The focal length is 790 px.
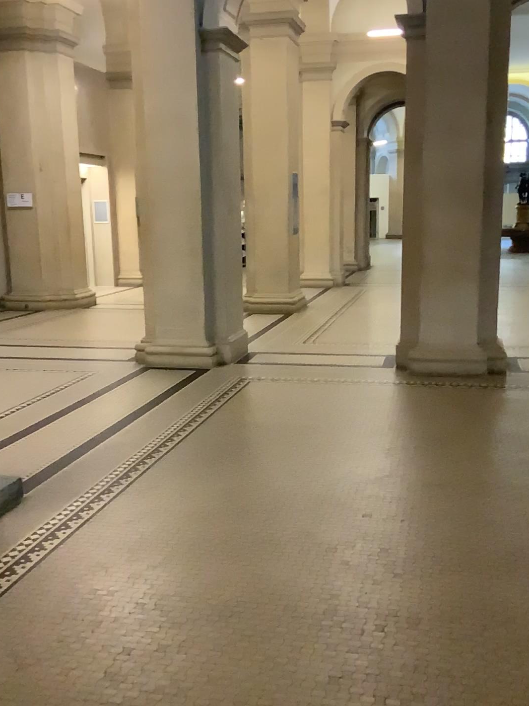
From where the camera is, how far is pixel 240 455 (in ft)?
15.9

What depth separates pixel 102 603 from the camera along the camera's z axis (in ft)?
10.2

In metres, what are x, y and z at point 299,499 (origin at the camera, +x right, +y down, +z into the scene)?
(0.19, 0.78, 4.17)

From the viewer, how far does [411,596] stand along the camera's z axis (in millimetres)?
3128

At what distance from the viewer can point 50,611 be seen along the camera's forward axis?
3.08 m

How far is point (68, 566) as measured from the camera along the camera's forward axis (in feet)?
11.3

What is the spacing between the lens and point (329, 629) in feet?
9.49

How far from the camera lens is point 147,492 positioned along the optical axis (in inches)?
169

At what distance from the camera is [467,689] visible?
8.26 feet

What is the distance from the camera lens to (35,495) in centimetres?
426

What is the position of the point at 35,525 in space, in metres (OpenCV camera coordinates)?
(-1.12, 0.85, 3.88)

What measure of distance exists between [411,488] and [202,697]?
207 cm

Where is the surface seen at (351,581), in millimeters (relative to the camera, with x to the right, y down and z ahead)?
(363, 949, 3266)
